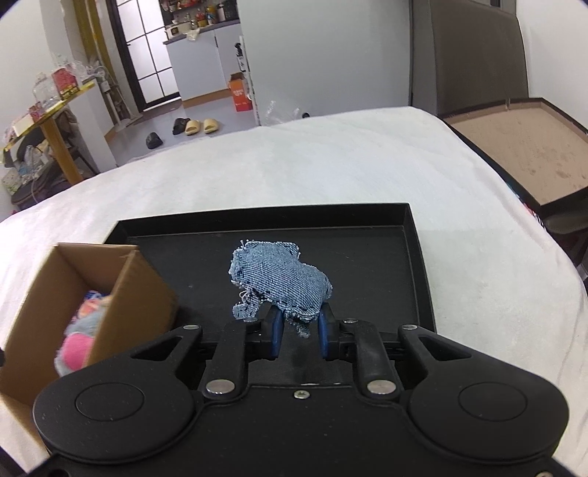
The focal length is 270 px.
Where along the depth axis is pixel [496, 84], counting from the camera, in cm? ~52.0 centimetres
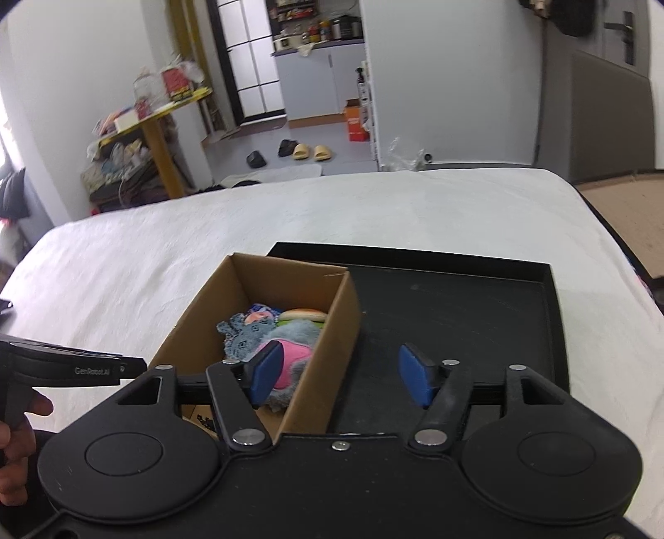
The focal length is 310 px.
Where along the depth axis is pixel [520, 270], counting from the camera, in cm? ~36.0 centimetres
